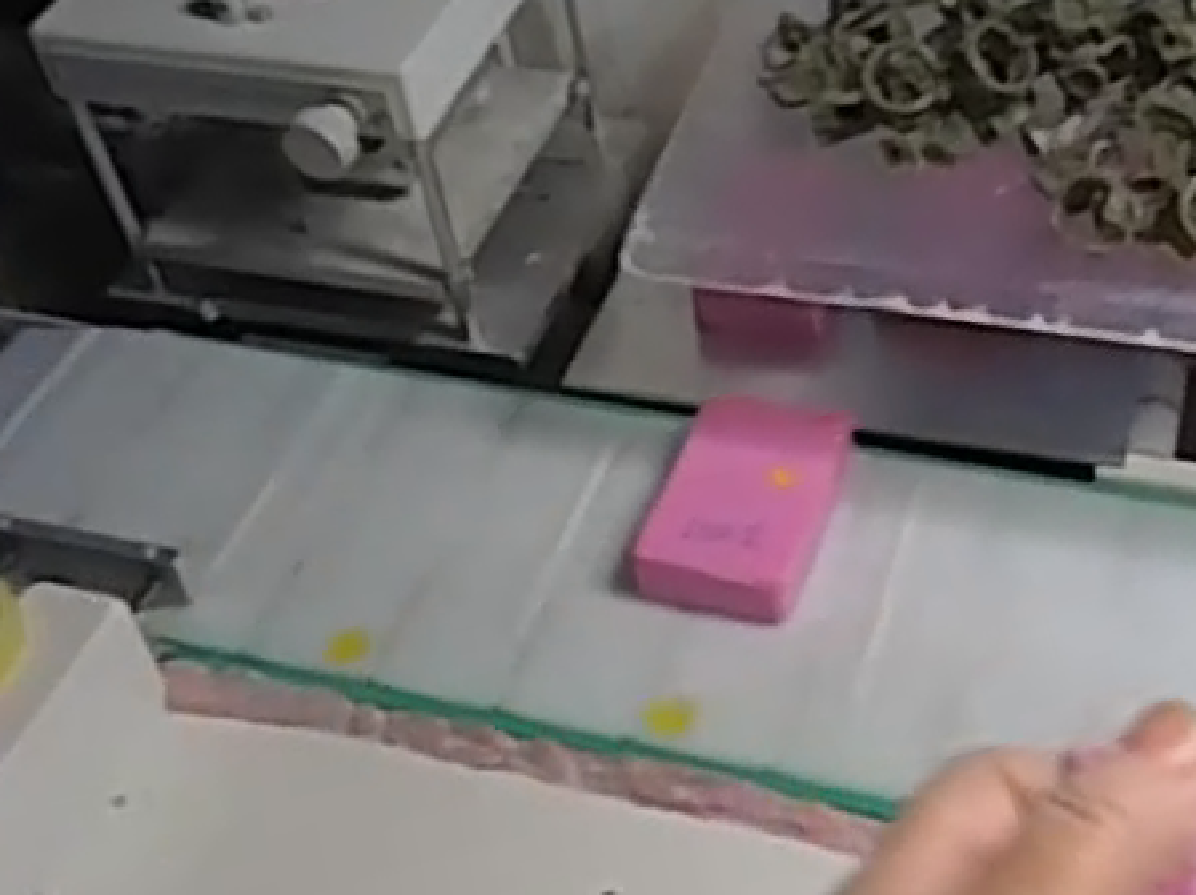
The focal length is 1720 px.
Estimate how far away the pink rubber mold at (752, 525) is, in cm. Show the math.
Endpoints: (777, 403), (698, 612)
Actual size ~ 6.4 cm
Size in pixels = sqrt((777 - 698)**2 + (612 - 403)**2) = 223 px
Depth = focal length * actual size / size in pixels = 1720 * 6.4 / 223 = 49.4 cm
